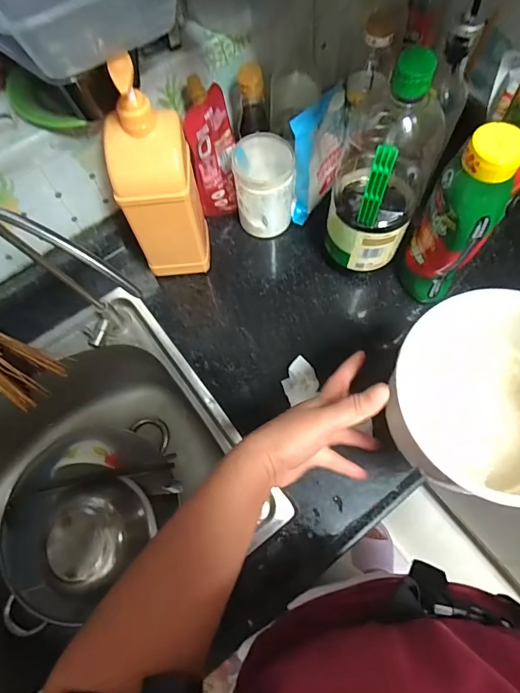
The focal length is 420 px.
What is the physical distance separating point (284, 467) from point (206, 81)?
0.493 meters

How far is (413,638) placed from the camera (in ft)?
0.872

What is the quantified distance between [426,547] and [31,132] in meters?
1.267

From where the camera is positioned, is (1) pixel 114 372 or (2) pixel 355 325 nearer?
(2) pixel 355 325

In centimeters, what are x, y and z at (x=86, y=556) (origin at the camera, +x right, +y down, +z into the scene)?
(-24.1, 29.1, 57.7)

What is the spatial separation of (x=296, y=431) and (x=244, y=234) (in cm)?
41.6

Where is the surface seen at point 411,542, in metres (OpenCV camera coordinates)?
(0.425, 0.551, 1.171)

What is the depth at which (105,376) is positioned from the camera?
75.5 cm

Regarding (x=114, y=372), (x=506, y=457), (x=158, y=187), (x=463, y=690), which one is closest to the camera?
(x=463, y=690)

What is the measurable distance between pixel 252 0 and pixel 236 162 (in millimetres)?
185

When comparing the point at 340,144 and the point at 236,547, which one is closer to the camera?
the point at 236,547

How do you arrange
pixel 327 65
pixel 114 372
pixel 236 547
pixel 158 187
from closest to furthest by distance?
pixel 236 547, pixel 158 187, pixel 327 65, pixel 114 372

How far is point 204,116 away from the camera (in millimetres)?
526

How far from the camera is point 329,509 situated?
1.652ft

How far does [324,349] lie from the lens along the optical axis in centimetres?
58.2

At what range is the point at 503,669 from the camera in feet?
0.773

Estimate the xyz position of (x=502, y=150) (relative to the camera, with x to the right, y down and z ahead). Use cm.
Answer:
(23.2, -18.8, 40.0)

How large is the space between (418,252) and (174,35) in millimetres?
396

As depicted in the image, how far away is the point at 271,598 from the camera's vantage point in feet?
1.534

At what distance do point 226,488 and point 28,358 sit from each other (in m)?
0.252

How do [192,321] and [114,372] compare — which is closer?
[192,321]

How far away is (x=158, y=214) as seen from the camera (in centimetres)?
50.5

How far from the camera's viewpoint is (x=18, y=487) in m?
0.642
